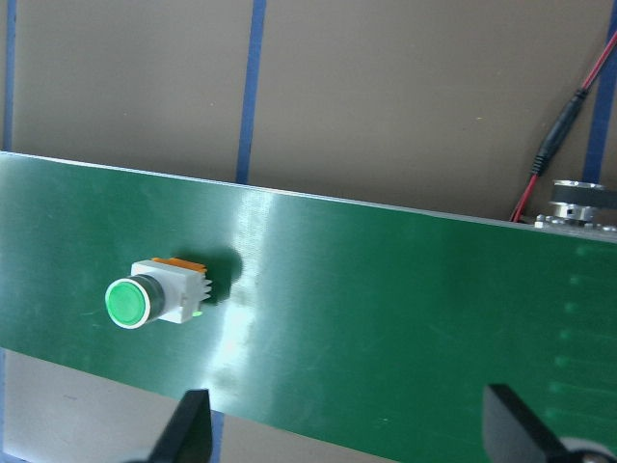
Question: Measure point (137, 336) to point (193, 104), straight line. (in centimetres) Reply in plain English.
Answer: Close to 18.1 centimeters.

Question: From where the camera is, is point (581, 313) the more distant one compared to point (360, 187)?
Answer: no

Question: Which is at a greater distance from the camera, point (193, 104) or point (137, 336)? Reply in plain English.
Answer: It's point (193, 104).

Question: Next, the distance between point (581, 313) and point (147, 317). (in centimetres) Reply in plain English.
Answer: Close to 23.5 centimeters.

